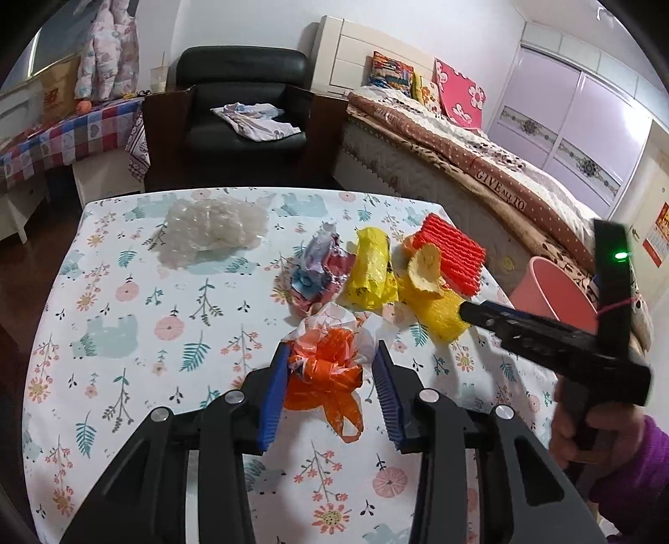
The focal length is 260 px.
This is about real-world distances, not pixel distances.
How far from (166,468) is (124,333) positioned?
0.150 meters

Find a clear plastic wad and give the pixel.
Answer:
(213, 224)

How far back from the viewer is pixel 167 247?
0.683 feet

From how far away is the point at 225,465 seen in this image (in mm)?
47

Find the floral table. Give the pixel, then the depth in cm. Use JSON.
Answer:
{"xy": [125, 318], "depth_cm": 15.1}

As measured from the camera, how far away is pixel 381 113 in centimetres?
94.6

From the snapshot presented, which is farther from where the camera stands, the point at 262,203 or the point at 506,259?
the point at 506,259

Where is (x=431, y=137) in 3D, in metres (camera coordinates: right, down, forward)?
(0.356, -0.524, 0.769)

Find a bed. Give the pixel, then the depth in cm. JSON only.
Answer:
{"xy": [481, 159], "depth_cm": 64.7}

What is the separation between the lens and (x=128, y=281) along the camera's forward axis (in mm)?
173

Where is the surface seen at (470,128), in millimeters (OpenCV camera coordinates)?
(1184, -1339, 1688)

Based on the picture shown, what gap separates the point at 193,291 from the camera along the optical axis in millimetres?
187

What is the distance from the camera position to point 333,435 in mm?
140

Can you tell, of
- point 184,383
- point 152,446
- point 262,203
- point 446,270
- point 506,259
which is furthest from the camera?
point 506,259

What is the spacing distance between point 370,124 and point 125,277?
1088 millimetres

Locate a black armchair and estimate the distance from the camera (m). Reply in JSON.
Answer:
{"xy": [242, 105], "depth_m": 0.989}

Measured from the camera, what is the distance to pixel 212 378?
146 mm

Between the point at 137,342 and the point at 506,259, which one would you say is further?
the point at 506,259

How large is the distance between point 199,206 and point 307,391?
0.180 m

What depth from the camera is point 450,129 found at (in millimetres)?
874

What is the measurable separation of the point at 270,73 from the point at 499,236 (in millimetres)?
1473

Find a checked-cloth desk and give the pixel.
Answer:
[62,134]
